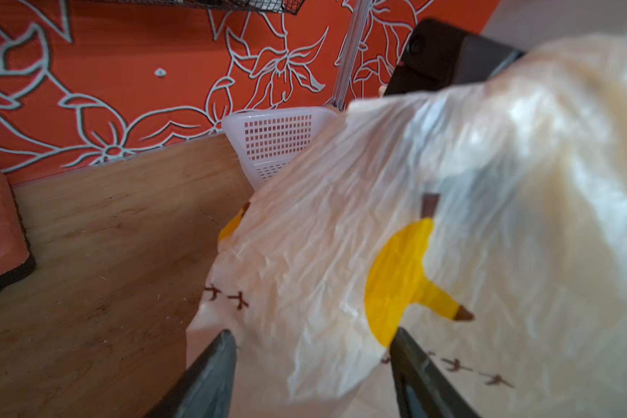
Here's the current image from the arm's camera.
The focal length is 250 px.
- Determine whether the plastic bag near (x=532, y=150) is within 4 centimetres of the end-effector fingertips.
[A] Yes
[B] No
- [B]
